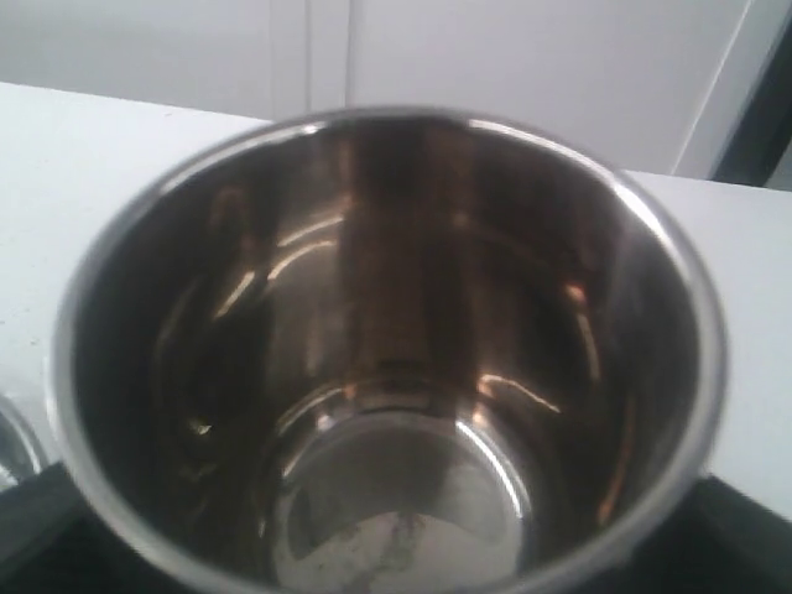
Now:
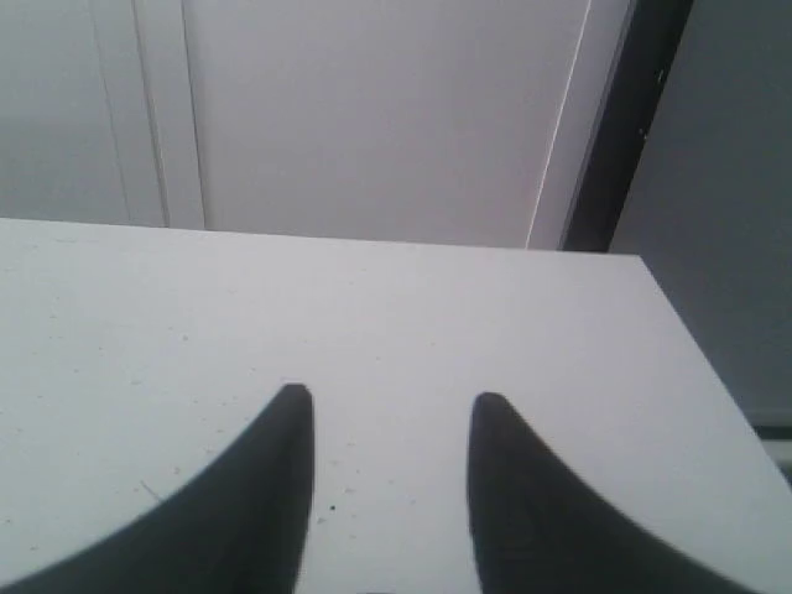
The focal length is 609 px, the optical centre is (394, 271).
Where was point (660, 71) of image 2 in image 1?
out of view
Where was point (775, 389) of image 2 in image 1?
out of view
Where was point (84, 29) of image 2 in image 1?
out of view
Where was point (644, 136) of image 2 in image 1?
out of view
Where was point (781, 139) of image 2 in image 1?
out of view
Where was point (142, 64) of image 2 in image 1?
out of view
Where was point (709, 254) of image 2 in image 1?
out of view
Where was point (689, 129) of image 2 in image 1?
out of view
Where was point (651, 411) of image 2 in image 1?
out of view
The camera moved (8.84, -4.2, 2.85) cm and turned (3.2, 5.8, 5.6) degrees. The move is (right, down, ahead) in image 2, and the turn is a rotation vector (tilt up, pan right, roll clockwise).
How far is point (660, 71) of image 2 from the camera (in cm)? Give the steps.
Same point in image 1: out of view, so can't triangulate
Depth ≈ 81.8 cm
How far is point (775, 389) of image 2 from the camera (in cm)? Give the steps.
Same point in image 1: out of view, so can't triangulate
Depth ≈ 55.3 cm
